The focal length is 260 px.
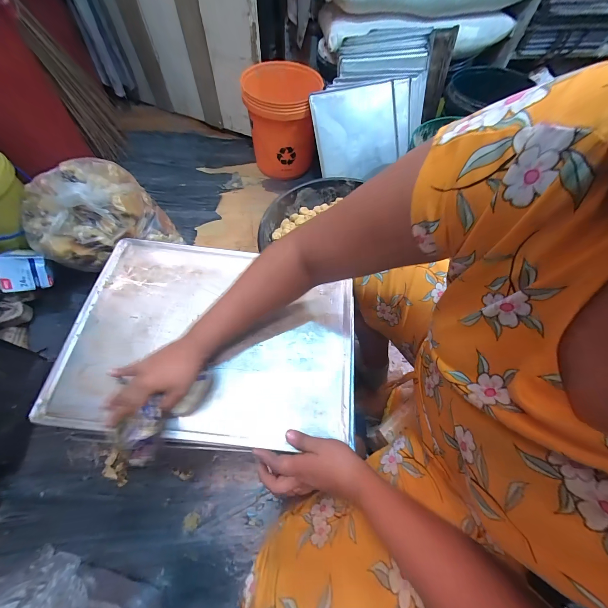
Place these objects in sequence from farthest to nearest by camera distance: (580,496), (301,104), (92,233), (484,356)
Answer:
1. (301,104)
2. (92,233)
3. (484,356)
4. (580,496)

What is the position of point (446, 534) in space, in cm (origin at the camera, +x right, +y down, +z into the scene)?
(15.5, 25.2, 28.1)

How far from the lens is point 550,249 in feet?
0.546

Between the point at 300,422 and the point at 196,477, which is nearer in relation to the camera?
the point at 300,422

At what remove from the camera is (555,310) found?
0.565 ft

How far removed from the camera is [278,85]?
3.490 feet

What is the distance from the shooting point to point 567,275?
0.523 ft

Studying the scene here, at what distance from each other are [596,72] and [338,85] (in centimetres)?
102.6

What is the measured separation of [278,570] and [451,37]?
149.6 centimetres

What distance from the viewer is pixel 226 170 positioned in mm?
1218

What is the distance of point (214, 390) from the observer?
0.396m

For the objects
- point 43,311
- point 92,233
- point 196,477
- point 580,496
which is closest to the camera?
point 580,496

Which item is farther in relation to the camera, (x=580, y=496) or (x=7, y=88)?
(x=7, y=88)

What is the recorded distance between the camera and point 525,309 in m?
0.190

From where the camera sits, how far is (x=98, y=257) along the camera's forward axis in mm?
768

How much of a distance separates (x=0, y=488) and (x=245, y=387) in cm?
68.3

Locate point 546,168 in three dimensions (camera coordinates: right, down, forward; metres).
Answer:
(0.142, -0.079, 0.151)

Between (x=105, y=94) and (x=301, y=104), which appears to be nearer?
(x=301, y=104)

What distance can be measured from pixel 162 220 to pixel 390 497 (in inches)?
39.78

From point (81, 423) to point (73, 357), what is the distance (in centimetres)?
10.3

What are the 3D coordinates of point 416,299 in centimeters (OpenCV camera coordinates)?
(20.7, -0.9, 47.3)

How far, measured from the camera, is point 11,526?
561 mm

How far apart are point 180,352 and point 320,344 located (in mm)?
216
